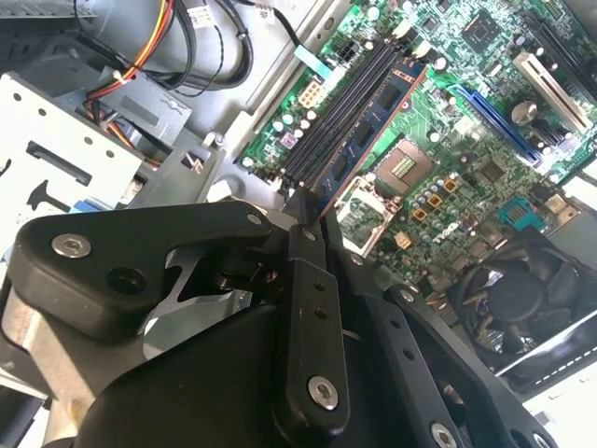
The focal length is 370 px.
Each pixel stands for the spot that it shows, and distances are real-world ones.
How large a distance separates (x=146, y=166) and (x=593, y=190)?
13.91 inches

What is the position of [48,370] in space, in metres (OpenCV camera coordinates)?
(-0.044, 0.026, 0.065)

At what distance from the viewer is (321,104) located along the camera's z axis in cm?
29.2

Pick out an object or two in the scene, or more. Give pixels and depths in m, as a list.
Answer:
- motherboard (466, 140): 0.315 m
- ram (359, 140): 0.139 m

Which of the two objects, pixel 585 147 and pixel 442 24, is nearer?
pixel 442 24

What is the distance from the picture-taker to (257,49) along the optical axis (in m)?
0.29

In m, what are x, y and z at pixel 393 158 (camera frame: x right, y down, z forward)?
(0.083, -0.057, 0.320)

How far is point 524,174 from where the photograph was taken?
1.089 feet

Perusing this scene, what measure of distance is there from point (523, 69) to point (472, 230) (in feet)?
0.48

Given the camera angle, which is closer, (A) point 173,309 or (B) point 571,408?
(A) point 173,309

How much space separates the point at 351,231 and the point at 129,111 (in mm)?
217

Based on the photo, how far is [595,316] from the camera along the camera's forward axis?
0.771 feet

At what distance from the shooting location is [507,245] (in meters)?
0.31

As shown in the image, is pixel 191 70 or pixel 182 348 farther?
pixel 191 70

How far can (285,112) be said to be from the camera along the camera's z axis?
0.981 feet

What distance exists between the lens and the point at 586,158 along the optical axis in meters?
0.33

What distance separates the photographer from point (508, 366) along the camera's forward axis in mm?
250

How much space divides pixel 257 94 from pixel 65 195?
0.18 metres
